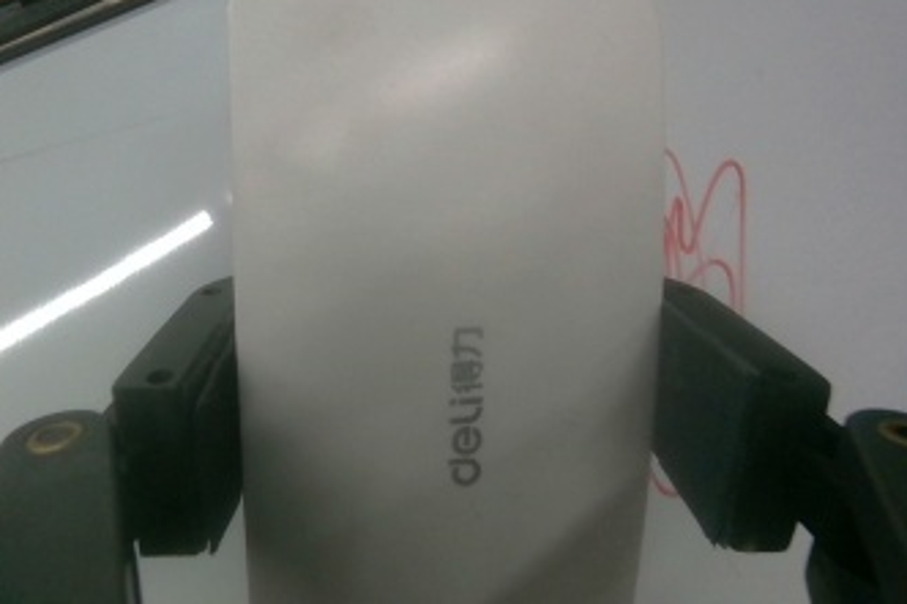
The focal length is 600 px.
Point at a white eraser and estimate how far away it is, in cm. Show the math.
Position in the image: (449, 277)
Edge pixels: (236, 276), (662, 276)
Span in the image = 662 - 236 = 426 px
Real span ≈ 6.0 cm
Depth = focal length · real span / span in the image = 600 · 6.0 / 426 = 8.5 cm
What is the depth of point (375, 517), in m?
0.08
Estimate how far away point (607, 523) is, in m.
0.09
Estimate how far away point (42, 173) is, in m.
0.14
